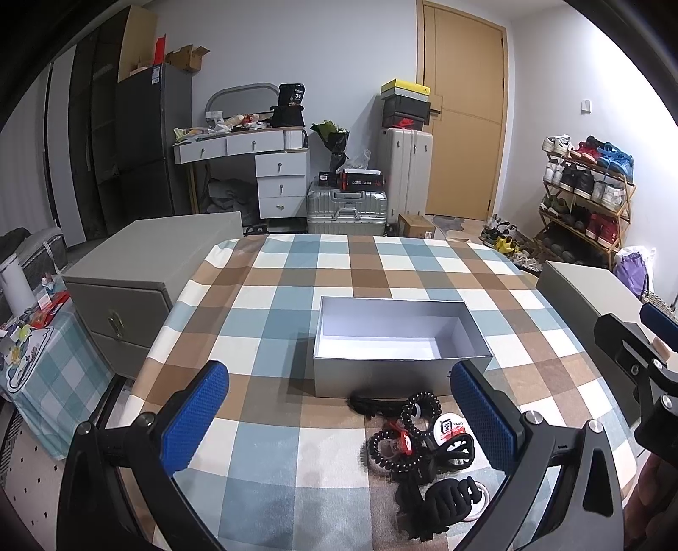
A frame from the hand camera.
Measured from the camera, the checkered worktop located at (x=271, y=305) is 39.0 centimetres away.
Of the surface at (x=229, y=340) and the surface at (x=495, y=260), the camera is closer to the surface at (x=229, y=340).
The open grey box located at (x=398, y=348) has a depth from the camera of 32.0 centimetres.
